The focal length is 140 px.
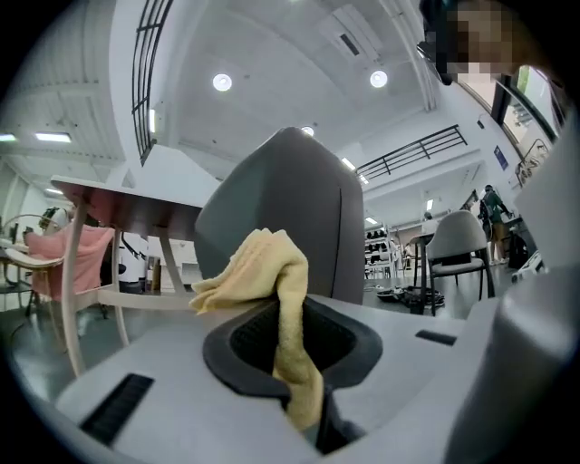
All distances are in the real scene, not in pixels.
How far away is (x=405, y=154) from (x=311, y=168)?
5.337 m

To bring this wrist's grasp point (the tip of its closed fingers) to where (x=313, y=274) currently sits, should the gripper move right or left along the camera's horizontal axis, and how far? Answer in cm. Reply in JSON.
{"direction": "right", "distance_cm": 3.3}

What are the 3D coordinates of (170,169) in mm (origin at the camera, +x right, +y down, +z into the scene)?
(-3176, -1639, 2838)

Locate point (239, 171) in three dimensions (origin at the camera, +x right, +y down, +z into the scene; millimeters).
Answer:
(-77, -91, 200)

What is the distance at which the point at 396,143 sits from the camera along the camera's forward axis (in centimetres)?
363.1

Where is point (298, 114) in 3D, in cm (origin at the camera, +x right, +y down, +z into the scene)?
(39.8, -463.7, 455.3)

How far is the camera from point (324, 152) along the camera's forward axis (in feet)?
0.862

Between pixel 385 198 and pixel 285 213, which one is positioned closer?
pixel 285 213

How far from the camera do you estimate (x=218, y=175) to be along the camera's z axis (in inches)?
305.68

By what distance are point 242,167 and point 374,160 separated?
17.765 feet

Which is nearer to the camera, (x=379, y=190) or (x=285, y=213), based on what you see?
(x=285, y=213)

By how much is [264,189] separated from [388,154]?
5417 millimetres

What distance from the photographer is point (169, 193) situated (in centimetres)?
273.5

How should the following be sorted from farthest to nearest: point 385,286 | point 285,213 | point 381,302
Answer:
point 385,286 → point 381,302 → point 285,213

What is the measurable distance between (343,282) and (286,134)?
1.021ft

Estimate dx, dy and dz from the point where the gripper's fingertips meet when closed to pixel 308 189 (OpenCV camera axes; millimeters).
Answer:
(25, -119, 109)

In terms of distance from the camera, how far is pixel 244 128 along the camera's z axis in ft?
16.584

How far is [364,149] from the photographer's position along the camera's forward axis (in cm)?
463.8

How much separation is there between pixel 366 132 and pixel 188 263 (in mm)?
7220

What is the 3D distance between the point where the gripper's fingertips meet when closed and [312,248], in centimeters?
11.5

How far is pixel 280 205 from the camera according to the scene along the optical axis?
0.607 feet

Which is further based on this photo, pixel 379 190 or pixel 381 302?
pixel 379 190

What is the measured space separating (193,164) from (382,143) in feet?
21.203

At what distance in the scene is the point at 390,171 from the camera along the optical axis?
3.696 m

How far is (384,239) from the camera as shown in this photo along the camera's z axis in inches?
146.90

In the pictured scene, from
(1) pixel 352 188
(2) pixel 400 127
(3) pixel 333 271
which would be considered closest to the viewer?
(3) pixel 333 271

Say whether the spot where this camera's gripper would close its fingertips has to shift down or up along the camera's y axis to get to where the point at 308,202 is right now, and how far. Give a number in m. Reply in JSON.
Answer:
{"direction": "up", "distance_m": 0.097}
